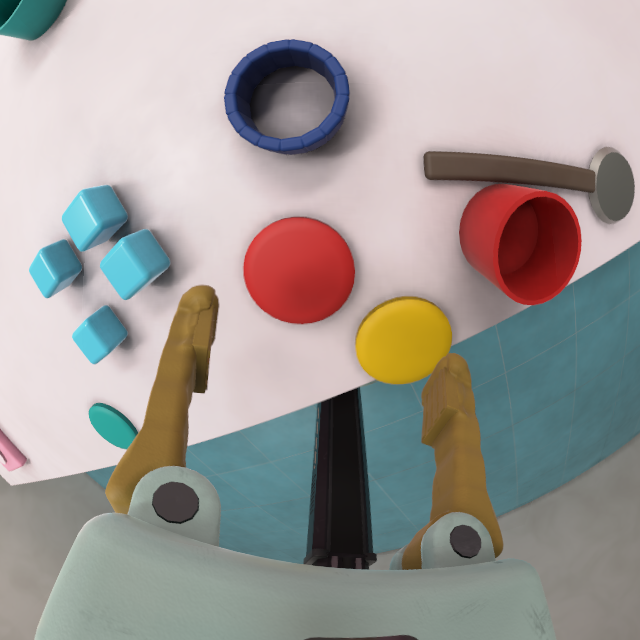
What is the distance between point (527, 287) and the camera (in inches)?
6.30

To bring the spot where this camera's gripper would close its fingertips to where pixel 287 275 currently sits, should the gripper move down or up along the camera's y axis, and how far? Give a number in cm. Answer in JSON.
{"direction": "up", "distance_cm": 4.0}

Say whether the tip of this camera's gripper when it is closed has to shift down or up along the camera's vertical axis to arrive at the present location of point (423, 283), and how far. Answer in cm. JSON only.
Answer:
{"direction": "up", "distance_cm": 3.7}

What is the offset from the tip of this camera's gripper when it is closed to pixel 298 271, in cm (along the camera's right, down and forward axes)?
(-1.7, -4.2, 5.1)

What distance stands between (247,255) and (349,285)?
67 millimetres

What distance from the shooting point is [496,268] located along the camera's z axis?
0.454 ft

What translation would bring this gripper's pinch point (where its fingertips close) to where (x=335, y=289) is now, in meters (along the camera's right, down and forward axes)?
(0.006, -0.031, 0.055)

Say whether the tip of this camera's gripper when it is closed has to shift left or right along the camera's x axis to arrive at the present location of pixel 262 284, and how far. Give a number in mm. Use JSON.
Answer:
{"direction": "left", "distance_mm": 41}

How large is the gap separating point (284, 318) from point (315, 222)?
0.07m

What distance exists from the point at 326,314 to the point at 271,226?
67 mm

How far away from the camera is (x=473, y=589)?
3.2 centimetres

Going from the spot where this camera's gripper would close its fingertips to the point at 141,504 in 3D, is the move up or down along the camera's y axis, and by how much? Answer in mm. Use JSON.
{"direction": "down", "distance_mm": 23}

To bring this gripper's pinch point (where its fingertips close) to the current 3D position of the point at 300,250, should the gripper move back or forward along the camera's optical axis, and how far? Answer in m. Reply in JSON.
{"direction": "forward", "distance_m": 0.044}

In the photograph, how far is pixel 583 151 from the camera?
13.8cm

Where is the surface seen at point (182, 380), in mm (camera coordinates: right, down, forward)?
(-40, 17, 80)

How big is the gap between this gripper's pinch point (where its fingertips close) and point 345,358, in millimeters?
92

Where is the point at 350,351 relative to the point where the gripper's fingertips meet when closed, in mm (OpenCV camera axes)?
(19, 11, 87)

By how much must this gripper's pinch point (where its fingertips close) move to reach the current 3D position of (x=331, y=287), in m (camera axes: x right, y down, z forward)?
(0.003, -0.033, 0.055)

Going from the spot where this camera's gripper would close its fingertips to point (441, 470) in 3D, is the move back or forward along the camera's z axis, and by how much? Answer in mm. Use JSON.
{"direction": "back", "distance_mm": 48}

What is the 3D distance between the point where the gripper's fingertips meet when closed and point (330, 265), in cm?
6.6
